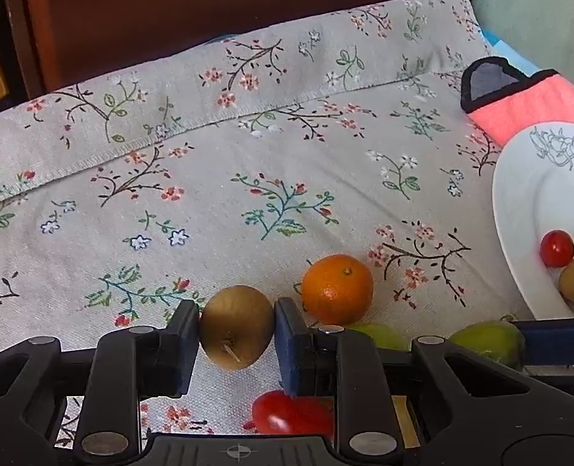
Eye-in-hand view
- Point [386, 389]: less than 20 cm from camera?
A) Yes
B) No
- A) Yes
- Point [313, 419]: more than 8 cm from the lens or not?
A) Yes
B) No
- A) Yes
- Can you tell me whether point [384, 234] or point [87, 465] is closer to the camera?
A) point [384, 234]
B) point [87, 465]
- B) point [87, 465]
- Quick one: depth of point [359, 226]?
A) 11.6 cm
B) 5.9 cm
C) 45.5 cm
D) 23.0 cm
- D) 23.0 cm
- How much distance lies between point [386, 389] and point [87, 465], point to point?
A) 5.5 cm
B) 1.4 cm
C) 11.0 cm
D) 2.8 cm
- A) 5.5 cm
